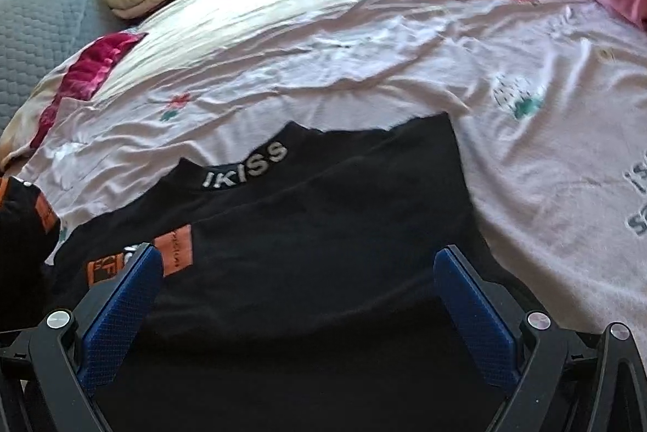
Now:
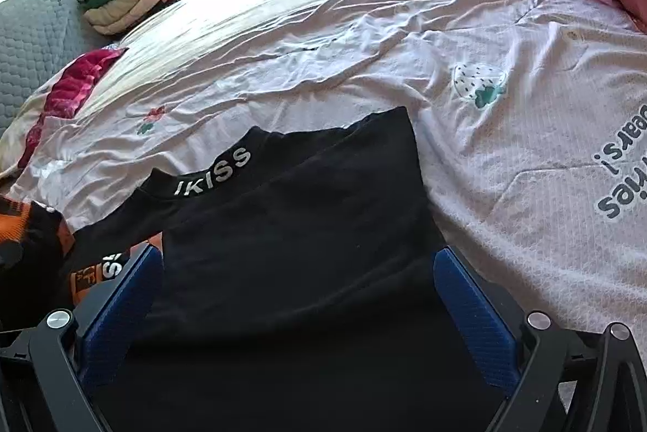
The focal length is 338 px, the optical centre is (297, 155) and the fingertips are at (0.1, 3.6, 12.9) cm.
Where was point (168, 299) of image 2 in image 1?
[196, 297]
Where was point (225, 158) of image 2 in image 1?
[260, 151]
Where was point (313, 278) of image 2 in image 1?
[356, 281]
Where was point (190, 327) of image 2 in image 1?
[222, 327]
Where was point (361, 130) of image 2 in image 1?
[404, 133]
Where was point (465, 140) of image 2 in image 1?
[505, 151]
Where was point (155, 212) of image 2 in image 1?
[181, 204]
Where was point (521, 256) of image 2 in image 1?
[561, 267]
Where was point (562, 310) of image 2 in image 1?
[598, 318]
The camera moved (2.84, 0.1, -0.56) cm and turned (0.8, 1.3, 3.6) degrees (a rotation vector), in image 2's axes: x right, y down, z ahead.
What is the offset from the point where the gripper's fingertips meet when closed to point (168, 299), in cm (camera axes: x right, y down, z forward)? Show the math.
In image 1: (196, 297)
Lens distortion: too large to triangulate
Depth ≈ 23.4 cm
Right of the camera ≈ -10.2 cm
Down from the camera ≈ 11.3 cm
Offset = (right, down, depth) − fingertips = (-10.2, 11.3, 23.4) − (0.1, 3.6, 12.9) = (-10.3, 7.7, 10.5) cm
Between the fingers? no
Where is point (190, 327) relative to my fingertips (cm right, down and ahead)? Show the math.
In image 1: (222, 327)
Lens distortion: too large to triangulate
Depth ≈ 20.2 cm
Right of the camera ≈ -7.4 cm
Down from the camera ≈ 11.8 cm
Offset = (right, down, depth) − fingertips = (-7.4, 11.8, 20.2) − (0.1, 3.6, 12.9) = (-7.5, 8.2, 7.3) cm
Between the fingers? no
